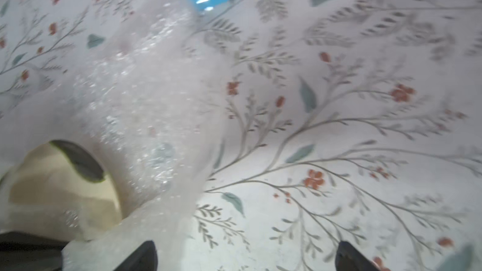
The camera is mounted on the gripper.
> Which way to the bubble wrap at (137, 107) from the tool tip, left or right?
Left.
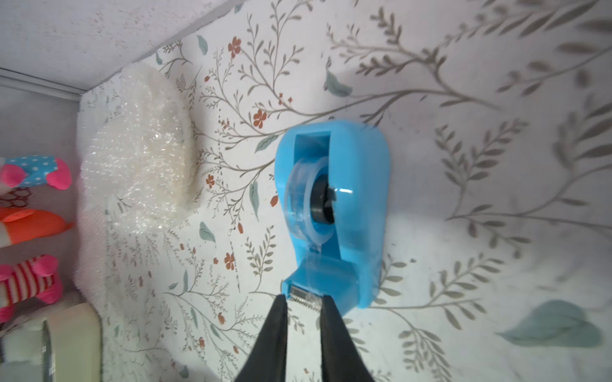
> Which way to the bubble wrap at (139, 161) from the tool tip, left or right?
Left.
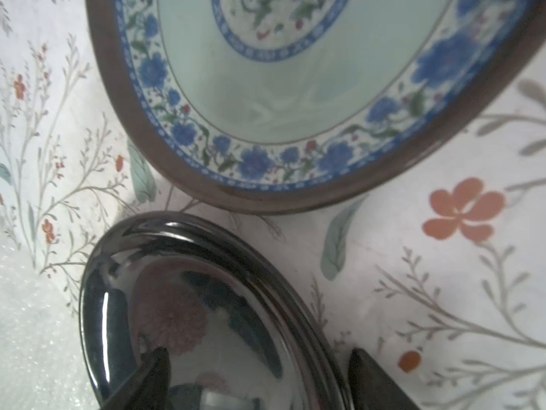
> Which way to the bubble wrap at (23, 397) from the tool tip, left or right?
Left.
